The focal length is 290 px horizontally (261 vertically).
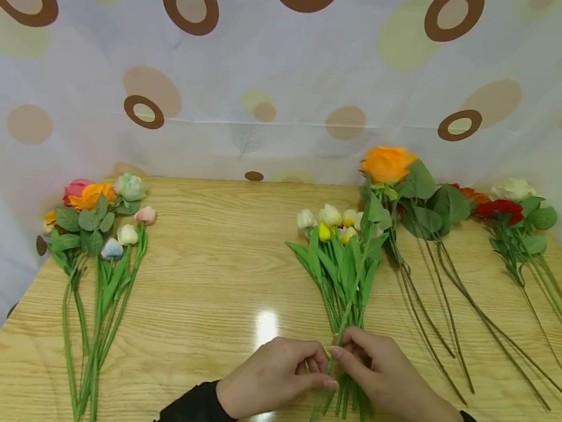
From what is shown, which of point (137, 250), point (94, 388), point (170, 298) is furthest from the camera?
point (137, 250)

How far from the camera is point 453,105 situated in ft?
1.648

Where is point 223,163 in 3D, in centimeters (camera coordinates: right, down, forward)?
(-12.6, -11.6, 63.8)

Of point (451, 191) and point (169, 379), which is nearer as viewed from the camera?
point (169, 379)

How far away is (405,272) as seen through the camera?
0.501 metres

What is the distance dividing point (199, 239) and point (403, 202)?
1.358ft

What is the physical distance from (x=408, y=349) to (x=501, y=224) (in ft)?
1.067

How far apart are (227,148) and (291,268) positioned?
0.972 ft

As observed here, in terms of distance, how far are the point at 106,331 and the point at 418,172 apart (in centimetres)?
64.1

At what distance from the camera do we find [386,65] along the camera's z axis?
1.478ft

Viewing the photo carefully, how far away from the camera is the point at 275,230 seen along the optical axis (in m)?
0.596

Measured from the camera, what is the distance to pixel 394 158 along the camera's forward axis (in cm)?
37.4

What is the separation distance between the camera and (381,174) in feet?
1.274

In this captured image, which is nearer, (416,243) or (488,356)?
(488,356)

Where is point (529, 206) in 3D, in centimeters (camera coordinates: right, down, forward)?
(48.7, -1.1, 55.6)

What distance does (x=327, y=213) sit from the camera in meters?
0.503

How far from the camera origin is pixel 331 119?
52.9cm

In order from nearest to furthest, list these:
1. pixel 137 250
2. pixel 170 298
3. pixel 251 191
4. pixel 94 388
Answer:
pixel 94 388 < pixel 170 298 < pixel 137 250 < pixel 251 191

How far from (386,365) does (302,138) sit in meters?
0.434

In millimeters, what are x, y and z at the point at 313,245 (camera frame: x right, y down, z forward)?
(59, 68, 517)

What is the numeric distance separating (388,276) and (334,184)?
259 millimetres

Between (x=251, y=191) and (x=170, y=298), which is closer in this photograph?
(x=170, y=298)

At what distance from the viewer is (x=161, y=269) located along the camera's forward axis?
1.788 ft
